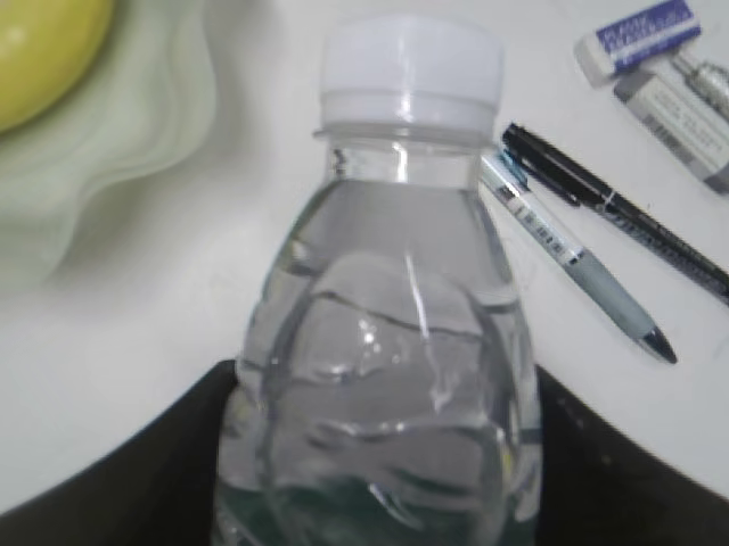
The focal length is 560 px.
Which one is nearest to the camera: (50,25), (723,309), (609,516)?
(609,516)

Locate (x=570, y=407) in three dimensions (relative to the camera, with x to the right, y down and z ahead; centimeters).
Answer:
(3.5, 2.6, 9.6)

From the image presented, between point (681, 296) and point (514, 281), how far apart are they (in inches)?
2.68

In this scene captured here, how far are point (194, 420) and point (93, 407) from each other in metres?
0.153

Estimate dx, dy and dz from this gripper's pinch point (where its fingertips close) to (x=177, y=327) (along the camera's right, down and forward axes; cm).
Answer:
(-7.7, -0.2, 10.4)

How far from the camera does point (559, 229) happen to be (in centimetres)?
22.7

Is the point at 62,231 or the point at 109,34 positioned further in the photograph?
the point at 109,34

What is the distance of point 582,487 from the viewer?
0.082 meters

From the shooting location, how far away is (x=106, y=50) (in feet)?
0.775

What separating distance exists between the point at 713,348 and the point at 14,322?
0.279 metres

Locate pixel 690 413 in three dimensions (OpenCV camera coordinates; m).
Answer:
(0.128, 0.063, 0.222)

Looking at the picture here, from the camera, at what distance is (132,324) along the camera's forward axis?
224mm

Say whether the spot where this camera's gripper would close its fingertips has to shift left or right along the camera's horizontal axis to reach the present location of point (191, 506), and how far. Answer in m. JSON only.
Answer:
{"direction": "left", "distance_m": 0.029}

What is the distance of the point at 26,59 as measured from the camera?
0.208 metres

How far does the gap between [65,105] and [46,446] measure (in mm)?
137

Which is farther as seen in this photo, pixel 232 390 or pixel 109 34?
pixel 109 34

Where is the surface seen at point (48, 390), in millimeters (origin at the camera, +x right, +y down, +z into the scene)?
(-123, 54, 220)

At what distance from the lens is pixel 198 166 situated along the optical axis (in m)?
0.235

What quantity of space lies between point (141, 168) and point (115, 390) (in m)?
0.087

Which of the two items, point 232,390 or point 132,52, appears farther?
point 132,52

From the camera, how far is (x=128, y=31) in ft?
0.779

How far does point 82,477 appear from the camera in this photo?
7.6 centimetres

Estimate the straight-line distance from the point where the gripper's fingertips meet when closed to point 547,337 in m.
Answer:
0.128

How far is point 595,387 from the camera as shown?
0.733 ft

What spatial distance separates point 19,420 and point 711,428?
10.59 inches

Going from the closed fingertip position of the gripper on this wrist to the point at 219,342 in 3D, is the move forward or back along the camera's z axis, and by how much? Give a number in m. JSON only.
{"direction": "forward", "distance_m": 0.103}

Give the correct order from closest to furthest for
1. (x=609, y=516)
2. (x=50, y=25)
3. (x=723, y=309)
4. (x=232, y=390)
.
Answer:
1. (x=609, y=516)
2. (x=232, y=390)
3. (x=50, y=25)
4. (x=723, y=309)
